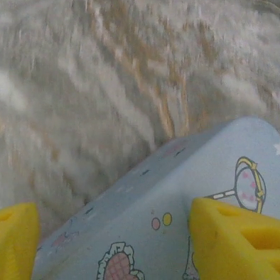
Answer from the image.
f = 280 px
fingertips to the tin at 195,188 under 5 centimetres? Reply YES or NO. YES
